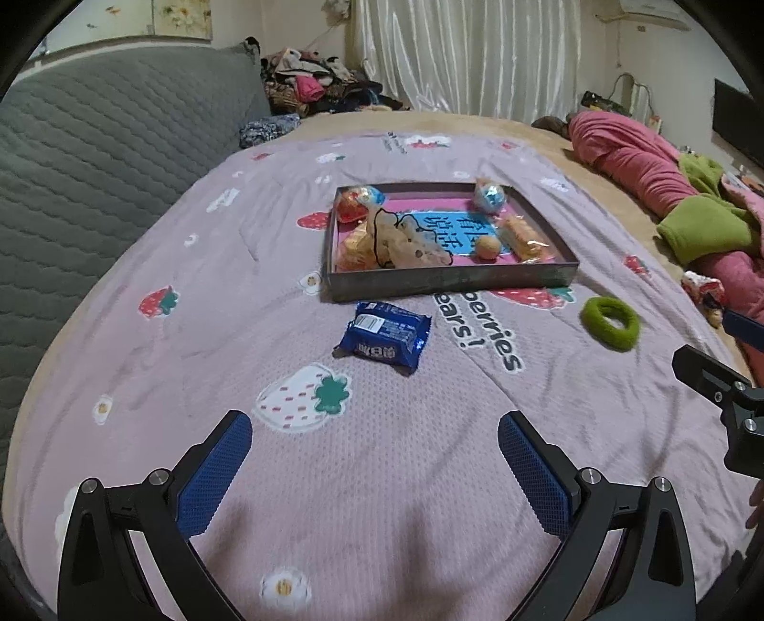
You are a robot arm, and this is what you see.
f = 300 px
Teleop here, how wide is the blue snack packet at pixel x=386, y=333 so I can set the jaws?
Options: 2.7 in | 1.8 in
2.7 in
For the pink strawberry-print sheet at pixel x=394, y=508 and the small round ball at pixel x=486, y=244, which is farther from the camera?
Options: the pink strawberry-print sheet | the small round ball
the small round ball
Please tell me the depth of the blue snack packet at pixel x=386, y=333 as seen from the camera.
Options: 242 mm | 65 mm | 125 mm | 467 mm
242 mm
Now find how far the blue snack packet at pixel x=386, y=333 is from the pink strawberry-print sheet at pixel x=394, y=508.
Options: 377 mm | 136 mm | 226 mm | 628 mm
136 mm
